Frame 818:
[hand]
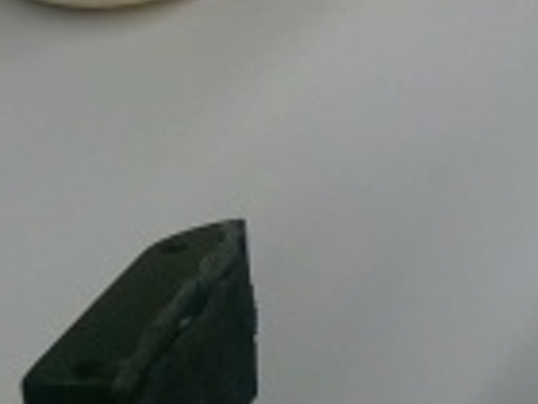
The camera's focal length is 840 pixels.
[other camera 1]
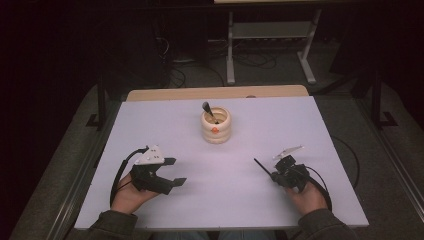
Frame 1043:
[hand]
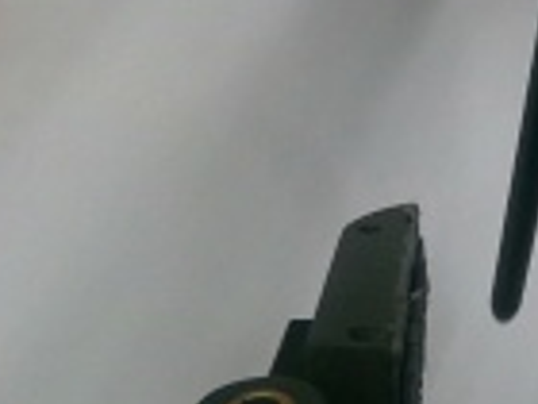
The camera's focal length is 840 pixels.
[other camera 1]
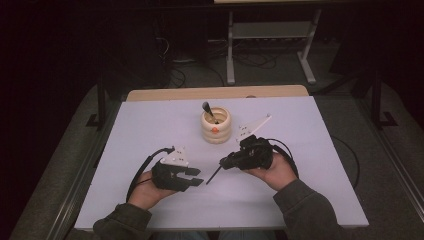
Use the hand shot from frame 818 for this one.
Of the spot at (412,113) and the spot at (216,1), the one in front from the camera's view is the spot at (412,113).
